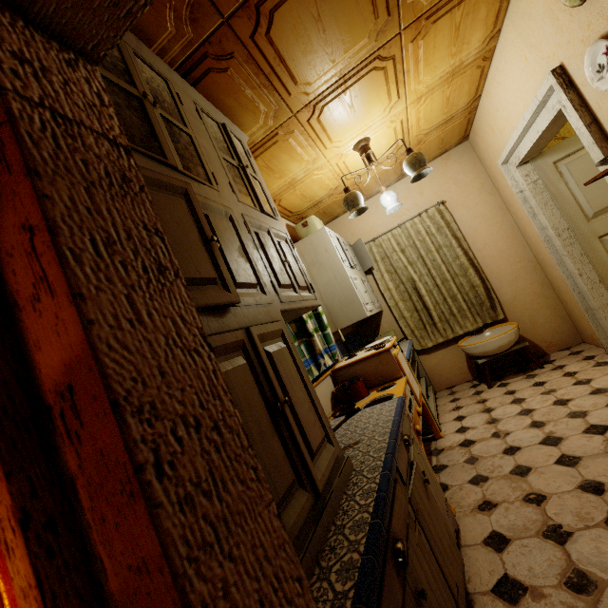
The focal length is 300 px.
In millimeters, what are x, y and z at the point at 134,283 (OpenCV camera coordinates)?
(-282, -34, 506)

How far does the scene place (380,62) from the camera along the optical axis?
2.12 m

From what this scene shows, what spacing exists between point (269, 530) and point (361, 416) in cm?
147

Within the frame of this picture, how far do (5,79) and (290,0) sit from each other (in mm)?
1597

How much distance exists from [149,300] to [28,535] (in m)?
0.34

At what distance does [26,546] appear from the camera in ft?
1.24

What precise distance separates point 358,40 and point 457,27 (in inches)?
32.7

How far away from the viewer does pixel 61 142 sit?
50cm

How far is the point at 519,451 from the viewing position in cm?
224

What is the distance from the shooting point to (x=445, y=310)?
4.16 m

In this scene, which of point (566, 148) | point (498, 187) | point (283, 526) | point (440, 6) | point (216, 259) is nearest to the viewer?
point (283, 526)

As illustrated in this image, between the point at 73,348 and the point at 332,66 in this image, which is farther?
the point at 332,66

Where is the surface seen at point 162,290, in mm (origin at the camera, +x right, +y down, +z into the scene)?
(-258, -25, 555)

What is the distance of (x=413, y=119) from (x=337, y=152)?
0.83 metres

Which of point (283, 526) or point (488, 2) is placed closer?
point (283, 526)

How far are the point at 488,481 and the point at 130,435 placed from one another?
2.48 m

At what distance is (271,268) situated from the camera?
1496 millimetres

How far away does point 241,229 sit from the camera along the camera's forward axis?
140cm

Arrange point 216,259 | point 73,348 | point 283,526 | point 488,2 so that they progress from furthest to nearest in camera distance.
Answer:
1. point 488,2
2. point 216,259
3. point 283,526
4. point 73,348

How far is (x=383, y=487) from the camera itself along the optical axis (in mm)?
1035

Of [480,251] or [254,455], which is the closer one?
[254,455]

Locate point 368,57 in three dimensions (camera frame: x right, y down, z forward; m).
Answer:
(0.43, -1.65, 2.04)

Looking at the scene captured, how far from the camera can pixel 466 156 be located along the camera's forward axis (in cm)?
404
